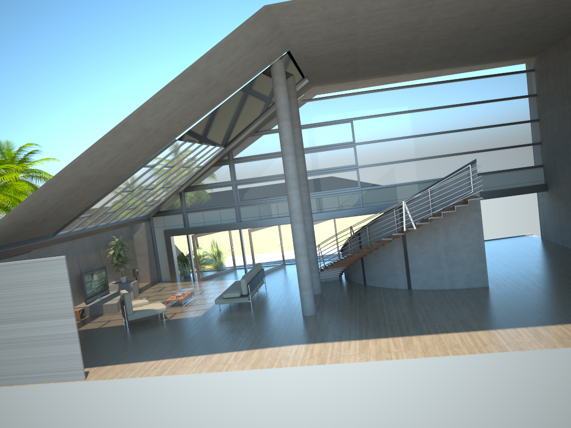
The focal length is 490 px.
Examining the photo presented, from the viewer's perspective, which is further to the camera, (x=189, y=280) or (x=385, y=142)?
(x=189, y=280)

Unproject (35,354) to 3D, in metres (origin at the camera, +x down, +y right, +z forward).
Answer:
(3.09, -5.51, 10.90)

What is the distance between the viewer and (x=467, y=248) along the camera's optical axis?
14043 millimetres

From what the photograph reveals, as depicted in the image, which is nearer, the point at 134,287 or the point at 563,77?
the point at 563,77

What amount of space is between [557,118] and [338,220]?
72.8ft

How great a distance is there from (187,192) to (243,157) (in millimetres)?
2900

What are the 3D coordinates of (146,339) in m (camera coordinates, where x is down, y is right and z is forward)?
(3.37, -3.71, 13.24)

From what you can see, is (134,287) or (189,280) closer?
(134,287)

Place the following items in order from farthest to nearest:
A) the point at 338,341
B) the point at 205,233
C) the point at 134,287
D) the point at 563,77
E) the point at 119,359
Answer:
the point at 205,233 → the point at 134,287 → the point at 563,77 → the point at 119,359 → the point at 338,341

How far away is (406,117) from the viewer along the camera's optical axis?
19116 millimetres

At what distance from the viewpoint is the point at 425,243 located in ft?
47.3

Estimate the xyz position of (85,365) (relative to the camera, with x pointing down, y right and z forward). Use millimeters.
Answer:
(3612, -4783, 11799)

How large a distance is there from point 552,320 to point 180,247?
2660 centimetres

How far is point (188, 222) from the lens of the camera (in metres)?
20.9

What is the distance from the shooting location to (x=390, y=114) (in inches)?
750

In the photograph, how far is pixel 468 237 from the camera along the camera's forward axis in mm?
14013

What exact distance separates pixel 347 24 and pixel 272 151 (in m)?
8.69

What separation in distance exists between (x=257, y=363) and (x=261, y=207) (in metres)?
10.1

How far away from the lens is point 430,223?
14.3 m

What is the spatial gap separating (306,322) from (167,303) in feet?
19.5

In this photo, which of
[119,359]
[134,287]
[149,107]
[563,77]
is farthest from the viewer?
[134,287]

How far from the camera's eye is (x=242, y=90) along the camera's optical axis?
1338cm

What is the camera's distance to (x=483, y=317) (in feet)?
37.6
